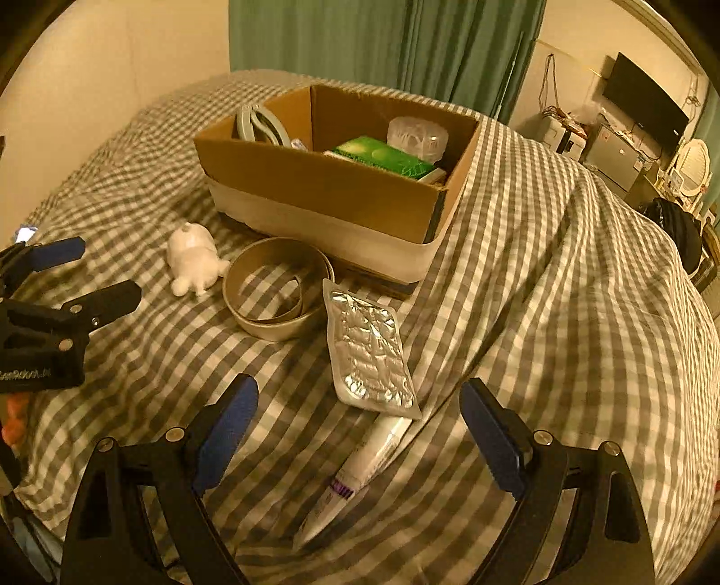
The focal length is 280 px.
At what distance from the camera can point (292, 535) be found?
122mm

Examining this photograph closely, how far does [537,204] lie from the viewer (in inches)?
10.94

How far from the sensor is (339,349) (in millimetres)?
139

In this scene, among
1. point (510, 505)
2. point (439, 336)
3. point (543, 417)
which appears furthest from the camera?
point (439, 336)

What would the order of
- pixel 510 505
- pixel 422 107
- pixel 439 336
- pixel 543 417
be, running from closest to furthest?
1. pixel 510 505
2. pixel 543 417
3. pixel 439 336
4. pixel 422 107

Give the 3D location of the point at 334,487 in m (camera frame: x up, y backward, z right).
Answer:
(-0.097, -0.123, -0.013)

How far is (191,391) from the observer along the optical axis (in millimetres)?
155

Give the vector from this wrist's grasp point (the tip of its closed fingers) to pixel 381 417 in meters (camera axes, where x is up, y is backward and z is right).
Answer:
(-0.027, -0.016, 0.012)

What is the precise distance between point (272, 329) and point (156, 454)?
11.9 centimetres

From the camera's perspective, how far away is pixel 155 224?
0.761 feet

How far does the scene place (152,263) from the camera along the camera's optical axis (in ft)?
0.679

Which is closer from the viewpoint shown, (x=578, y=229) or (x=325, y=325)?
(x=325, y=325)

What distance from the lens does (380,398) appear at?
13.3 centimetres

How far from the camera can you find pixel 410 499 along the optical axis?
0.398 ft

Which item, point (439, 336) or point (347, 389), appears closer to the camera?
point (347, 389)

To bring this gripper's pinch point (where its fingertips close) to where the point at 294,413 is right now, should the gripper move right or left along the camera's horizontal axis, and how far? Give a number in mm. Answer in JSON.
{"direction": "left", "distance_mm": 41}

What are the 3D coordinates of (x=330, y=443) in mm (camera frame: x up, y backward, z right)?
(-84, -152, -17)

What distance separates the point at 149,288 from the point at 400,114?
299mm

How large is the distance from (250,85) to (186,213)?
42.9 centimetres

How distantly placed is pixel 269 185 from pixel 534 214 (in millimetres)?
282

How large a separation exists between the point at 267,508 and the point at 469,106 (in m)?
2.172

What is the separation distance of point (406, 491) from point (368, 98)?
1.135ft

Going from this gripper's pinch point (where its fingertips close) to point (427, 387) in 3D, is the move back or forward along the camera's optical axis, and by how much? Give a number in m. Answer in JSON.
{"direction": "forward", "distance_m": 0.037}

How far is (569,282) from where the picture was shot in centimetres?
20.8

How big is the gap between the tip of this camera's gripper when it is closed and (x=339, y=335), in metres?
0.029

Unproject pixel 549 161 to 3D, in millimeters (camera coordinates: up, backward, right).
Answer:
(242, -344, 324)
